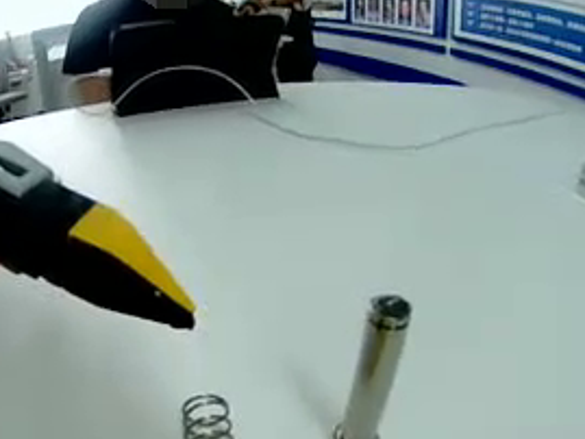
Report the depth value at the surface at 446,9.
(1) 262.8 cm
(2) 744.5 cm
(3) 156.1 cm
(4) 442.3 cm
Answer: 1
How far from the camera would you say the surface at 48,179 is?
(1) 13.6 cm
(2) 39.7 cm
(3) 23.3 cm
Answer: 1
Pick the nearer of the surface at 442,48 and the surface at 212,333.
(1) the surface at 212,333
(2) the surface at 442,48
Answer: 1
